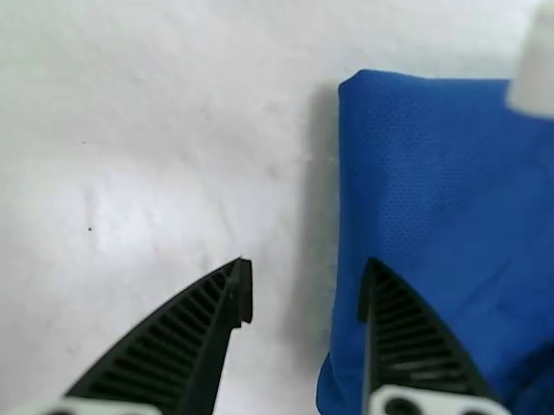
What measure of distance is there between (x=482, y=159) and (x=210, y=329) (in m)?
0.100

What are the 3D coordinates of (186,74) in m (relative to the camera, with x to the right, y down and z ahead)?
(-0.030, -0.045, 0.146)

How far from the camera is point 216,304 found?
0.111 metres

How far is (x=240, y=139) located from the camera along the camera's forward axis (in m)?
0.155

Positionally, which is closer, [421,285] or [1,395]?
[421,285]

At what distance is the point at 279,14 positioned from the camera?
0.459ft

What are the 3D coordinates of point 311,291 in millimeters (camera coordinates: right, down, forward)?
(15, 36, 183)

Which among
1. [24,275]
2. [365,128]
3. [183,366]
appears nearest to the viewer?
[183,366]

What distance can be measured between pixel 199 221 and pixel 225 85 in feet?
0.173

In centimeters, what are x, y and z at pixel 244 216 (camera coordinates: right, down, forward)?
(-1.3, 0.4, 16.8)

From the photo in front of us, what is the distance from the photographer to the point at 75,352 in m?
0.193

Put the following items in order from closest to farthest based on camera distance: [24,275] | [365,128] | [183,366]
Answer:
[183,366] → [365,128] → [24,275]

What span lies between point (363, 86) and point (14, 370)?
19.4 cm

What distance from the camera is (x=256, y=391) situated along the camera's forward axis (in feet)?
0.674

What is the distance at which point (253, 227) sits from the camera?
170 millimetres

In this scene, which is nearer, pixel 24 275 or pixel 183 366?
pixel 183 366

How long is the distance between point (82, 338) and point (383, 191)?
0.475 feet

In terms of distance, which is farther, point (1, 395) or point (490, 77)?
point (1, 395)

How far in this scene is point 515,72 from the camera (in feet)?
0.498

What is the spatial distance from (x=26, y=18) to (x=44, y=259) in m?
0.089

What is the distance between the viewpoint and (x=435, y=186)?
13.9 centimetres

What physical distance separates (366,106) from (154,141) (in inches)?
2.94

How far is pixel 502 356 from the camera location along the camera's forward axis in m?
0.163
